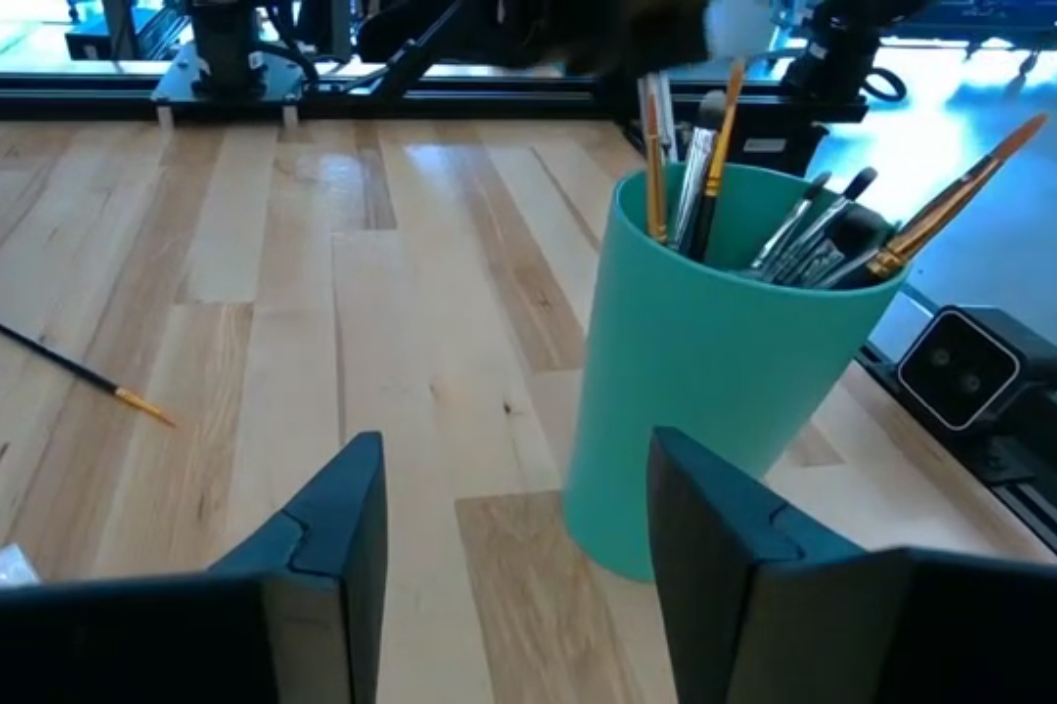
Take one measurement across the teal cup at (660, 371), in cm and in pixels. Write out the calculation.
True size ≈ 13.5 cm
Opposite edges: (564, 500), (803, 181)
Size in the image = sqrt((803 - 564)^2 + (500 - 181)^2) = 399 px
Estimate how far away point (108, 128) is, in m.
0.534
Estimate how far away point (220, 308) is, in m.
0.343
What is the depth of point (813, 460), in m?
0.278
